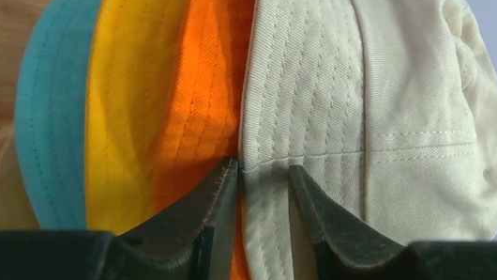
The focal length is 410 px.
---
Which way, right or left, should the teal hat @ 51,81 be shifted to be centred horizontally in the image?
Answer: right
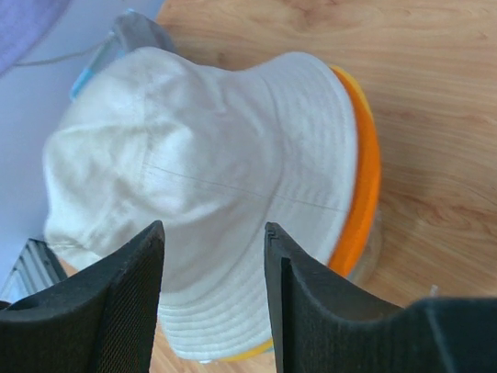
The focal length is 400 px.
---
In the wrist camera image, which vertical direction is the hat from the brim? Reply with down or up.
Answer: up
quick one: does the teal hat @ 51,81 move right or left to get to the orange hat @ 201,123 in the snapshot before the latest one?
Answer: right
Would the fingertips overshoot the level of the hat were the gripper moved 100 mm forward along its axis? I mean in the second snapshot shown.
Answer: yes
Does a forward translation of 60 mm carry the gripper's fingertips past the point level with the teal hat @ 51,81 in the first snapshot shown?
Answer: yes
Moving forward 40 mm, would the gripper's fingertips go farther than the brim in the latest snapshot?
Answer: yes
